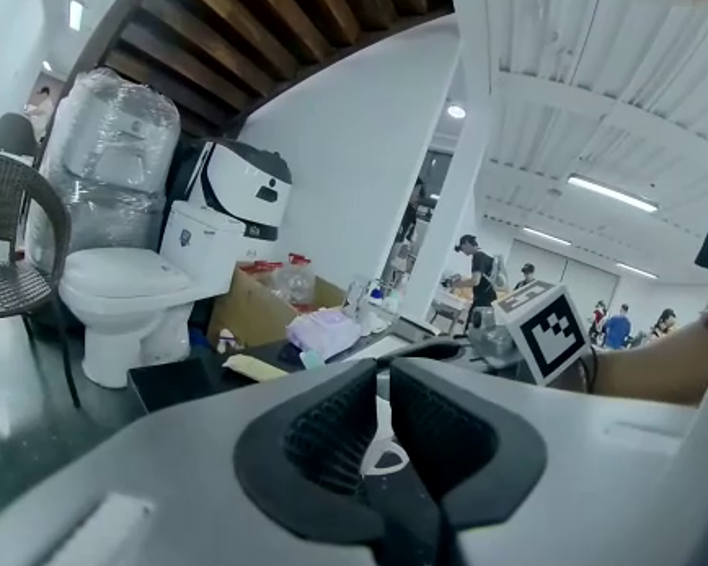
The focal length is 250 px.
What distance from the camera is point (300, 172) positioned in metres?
1.62

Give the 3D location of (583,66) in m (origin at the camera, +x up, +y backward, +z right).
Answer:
(1.564, -0.912, 1.679)

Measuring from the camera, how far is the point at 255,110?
1.75 metres

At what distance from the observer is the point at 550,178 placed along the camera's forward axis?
2644 mm

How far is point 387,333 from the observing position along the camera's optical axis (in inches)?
32.79

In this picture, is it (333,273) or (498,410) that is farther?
(333,273)

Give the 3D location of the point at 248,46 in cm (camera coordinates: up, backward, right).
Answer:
(163.0, -123.2, -82.3)

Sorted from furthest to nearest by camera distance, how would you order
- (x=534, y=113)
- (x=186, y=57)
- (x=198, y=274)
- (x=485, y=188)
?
(x=485, y=188) > (x=534, y=113) > (x=186, y=57) > (x=198, y=274)

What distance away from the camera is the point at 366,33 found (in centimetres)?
122.7

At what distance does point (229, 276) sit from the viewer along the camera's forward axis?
1086mm

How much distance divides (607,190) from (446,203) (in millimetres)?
1935

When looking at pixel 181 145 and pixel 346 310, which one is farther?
pixel 181 145

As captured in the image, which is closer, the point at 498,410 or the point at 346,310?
the point at 498,410

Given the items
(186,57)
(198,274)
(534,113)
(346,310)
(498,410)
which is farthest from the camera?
(534,113)

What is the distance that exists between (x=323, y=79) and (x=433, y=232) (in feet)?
5.27

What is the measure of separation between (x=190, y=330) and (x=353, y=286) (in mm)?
1039

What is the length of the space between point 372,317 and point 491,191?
376.9cm

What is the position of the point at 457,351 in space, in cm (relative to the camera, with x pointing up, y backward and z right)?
(-7.3, -23.8, 10.3)

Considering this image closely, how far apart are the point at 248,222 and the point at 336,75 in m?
1.33

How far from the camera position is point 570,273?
328.7 cm

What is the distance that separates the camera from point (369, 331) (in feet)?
2.42

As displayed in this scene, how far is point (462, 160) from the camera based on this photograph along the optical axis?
1.94 m

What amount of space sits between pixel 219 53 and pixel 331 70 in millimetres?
863
